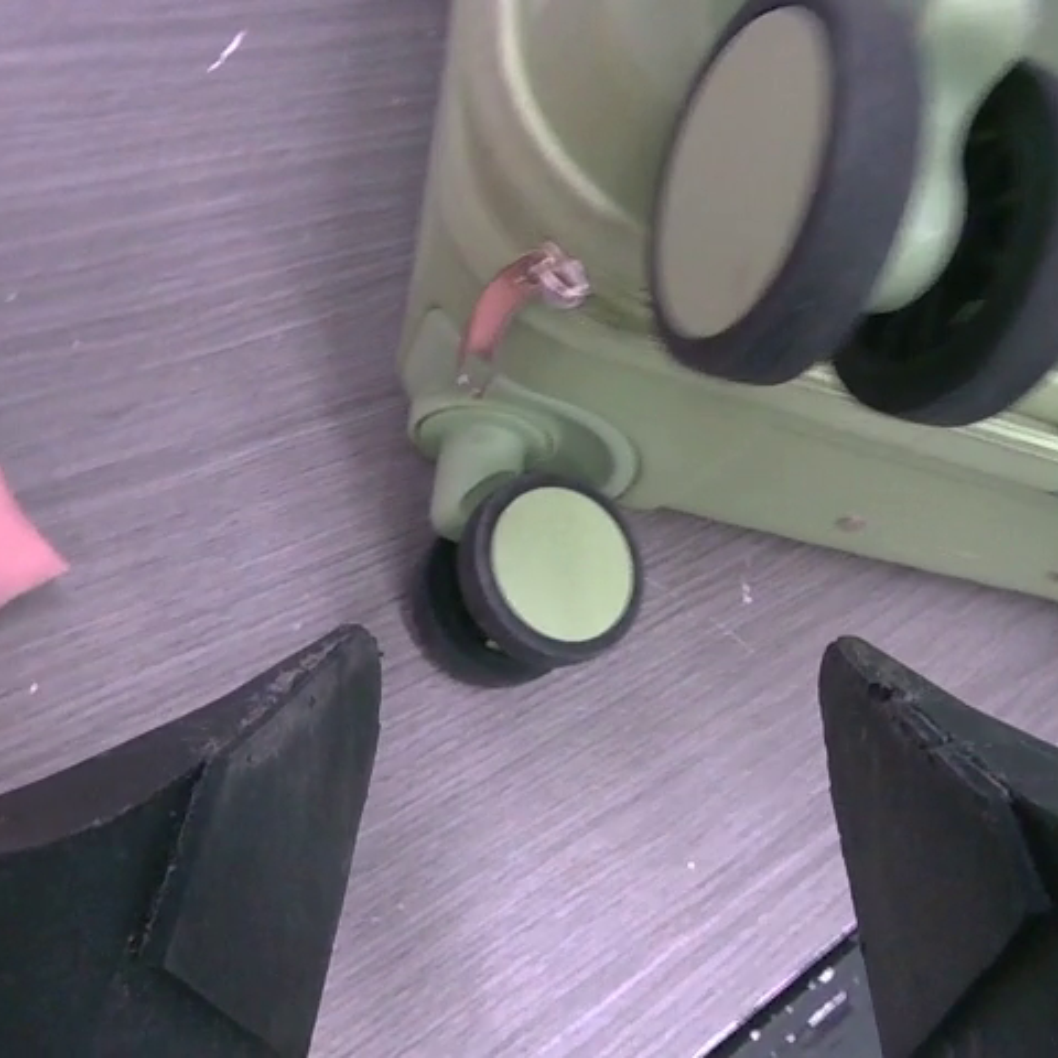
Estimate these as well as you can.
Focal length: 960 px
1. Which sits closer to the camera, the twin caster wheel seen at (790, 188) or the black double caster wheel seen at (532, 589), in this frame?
It looks like the twin caster wheel is nearer.
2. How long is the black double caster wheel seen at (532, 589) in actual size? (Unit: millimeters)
Maybe 71 mm.
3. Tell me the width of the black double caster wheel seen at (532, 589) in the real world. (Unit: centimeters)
5.0 cm
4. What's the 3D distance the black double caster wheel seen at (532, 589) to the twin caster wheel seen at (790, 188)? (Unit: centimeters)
That's roughly 15.9 cm.
